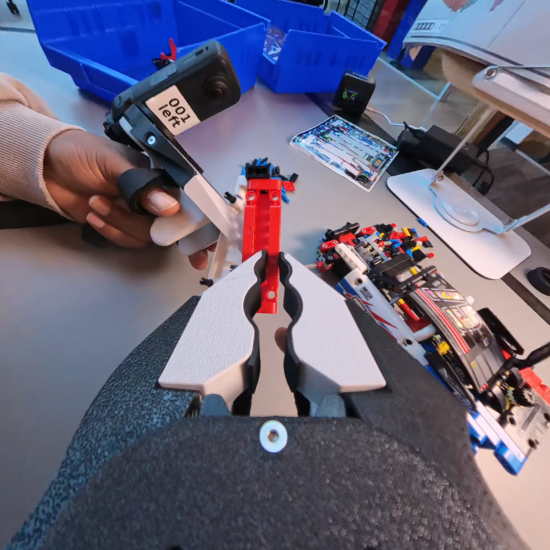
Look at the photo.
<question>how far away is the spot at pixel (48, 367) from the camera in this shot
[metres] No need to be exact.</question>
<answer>0.17 metres</answer>
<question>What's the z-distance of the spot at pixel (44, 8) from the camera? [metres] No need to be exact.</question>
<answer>0.30 metres</answer>
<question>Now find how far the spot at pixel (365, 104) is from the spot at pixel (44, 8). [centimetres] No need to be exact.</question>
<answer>55 centimetres</answer>
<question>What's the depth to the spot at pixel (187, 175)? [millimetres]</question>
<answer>155 millimetres</answer>
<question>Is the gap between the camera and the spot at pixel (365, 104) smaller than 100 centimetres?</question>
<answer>Yep</answer>
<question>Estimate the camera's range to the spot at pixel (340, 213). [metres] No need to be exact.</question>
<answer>0.33 metres</answer>
